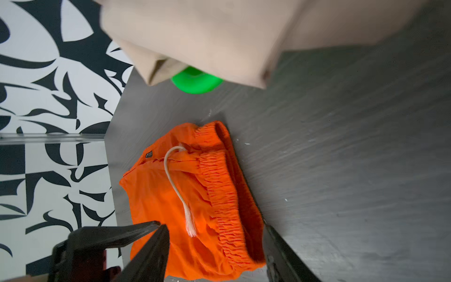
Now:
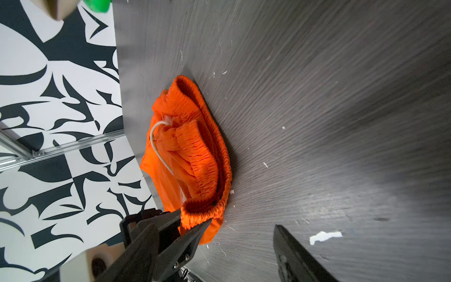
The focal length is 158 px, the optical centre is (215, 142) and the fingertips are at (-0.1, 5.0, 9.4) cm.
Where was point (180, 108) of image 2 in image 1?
[209, 146]
